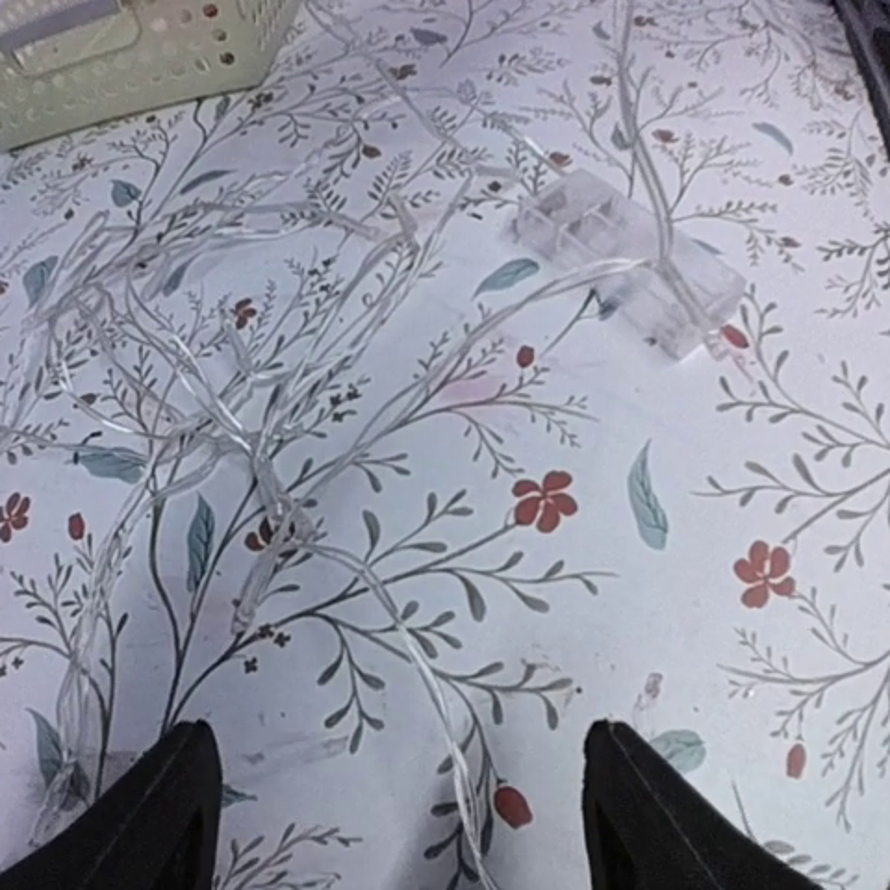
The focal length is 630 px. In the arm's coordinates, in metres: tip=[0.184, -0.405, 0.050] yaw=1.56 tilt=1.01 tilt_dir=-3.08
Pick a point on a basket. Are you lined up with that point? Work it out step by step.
Basket: at (43, 69)
Where the gripper would land if it went straight down: (425, 766)
Gap right in the image ≈ -0.203 m
Gap up in the image ≈ 0.318 m
Image right, in the arm's axes = (cos(yaw), sin(yaw)) = (cos(1.56), sin(1.56)) = (0.011, 1.000)
Image up, in the arm's axes = (-sin(yaw), cos(yaw)) = (-1.000, 0.011)
Move = gap right × image right + gap up × image up = -0.203 × (0.011, 1.000) + 0.318 × (-1.000, 0.011) = (-0.320, -0.200) m
Goal = tip + move = (0.184, -0.405) + (-0.320, -0.200) = (-0.136, -0.605) m
Length of the move = √((-0.320)² + (-0.200)²) = 0.377 m
Lined up (within 0.02 m)? 0.377 ≥ 0.02, so no
